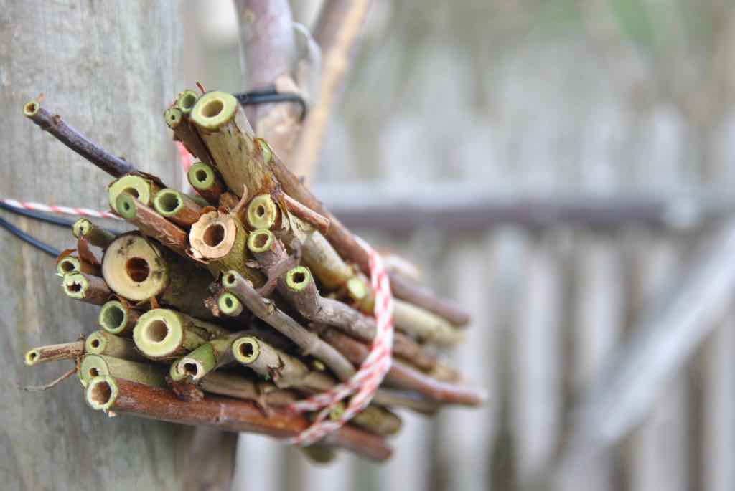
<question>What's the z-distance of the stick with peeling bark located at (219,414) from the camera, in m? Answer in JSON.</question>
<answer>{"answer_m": 0.451}</answer>
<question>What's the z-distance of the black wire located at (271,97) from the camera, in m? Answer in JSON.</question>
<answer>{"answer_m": 0.503}</answer>
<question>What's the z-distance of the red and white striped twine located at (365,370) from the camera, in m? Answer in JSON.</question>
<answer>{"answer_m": 0.494}</answer>
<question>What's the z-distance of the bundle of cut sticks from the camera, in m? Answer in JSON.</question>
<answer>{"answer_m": 0.409}</answer>
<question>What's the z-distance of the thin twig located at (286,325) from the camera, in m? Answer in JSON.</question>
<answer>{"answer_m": 0.439}</answer>
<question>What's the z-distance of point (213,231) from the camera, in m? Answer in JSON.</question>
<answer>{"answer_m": 0.409}</answer>
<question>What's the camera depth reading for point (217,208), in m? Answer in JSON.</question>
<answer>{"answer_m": 0.412}</answer>
